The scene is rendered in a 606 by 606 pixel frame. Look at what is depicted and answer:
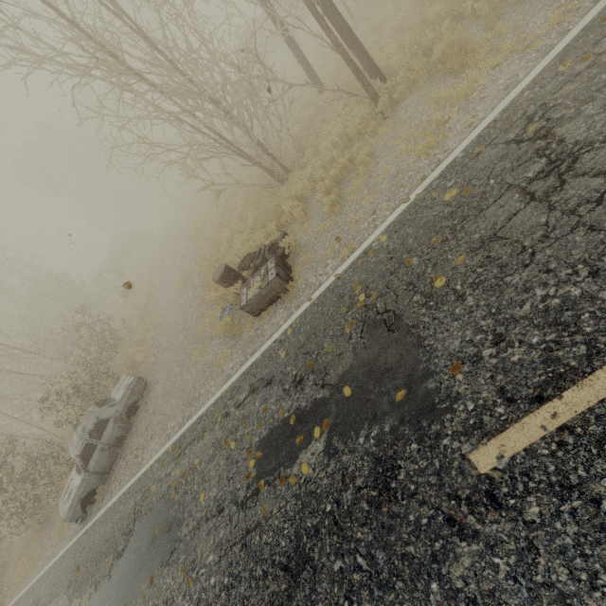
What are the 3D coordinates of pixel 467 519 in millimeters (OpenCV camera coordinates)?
(1403, 1848, 2588)

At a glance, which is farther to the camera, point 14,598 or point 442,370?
point 14,598

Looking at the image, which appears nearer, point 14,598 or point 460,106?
point 460,106

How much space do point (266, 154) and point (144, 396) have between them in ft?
29.5

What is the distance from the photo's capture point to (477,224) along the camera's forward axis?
12.7ft

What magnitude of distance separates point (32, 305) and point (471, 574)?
97.4 ft

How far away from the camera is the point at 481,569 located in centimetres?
239

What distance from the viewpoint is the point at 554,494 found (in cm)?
229

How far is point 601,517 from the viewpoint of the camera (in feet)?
6.85

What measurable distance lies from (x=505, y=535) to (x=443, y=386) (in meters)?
1.26

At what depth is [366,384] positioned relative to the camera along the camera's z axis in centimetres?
393

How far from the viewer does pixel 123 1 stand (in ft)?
103

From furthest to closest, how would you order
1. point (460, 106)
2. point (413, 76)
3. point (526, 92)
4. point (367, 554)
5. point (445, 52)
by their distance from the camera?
1. point (413, 76)
2. point (445, 52)
3. point (460, 106)
4. point (526, 92)
5. point (367, 554)

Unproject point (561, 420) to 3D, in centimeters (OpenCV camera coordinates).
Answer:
(208, 95, 245)

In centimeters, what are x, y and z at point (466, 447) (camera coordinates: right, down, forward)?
(152, 135, 283)

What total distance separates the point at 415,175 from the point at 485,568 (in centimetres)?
543

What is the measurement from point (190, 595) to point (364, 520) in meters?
3.27

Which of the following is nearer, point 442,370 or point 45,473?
point 442,370

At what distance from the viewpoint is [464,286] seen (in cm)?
359

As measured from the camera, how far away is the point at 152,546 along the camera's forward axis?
565 cm

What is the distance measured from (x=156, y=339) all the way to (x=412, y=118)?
12.0 meters

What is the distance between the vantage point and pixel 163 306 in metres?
14.7

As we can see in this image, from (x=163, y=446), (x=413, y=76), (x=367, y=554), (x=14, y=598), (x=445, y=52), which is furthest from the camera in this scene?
(x=14, y=598)
